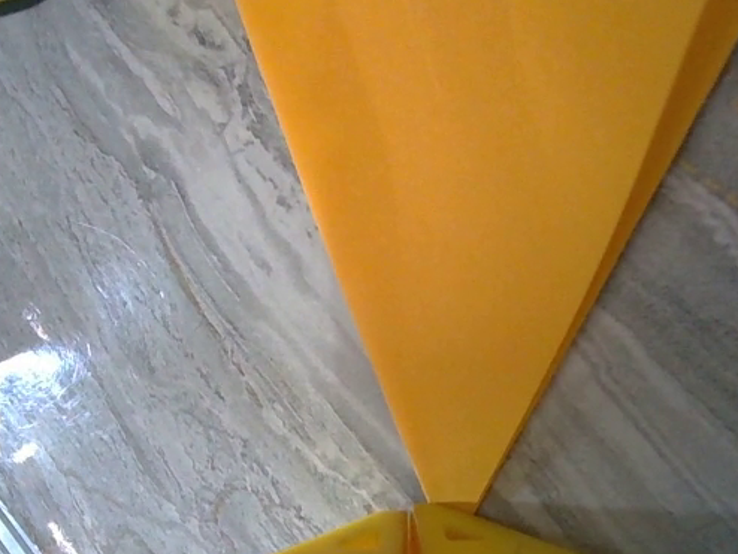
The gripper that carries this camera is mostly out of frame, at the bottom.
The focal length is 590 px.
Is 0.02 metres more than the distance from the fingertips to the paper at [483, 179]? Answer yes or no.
no
